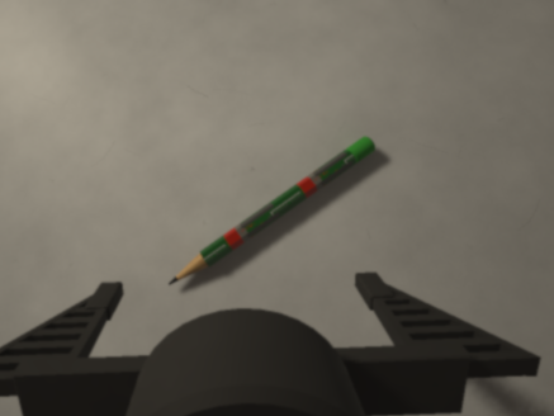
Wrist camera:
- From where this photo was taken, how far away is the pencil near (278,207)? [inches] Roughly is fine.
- Approximately 8 in
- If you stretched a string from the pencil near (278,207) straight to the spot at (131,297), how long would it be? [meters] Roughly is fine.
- Approximately 0.10 m
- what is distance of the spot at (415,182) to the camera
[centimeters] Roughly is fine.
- Approximately 22 cm
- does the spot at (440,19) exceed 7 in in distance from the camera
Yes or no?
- Yes
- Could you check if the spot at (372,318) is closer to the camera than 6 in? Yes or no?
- No
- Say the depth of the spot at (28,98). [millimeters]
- Approximately 230 mm
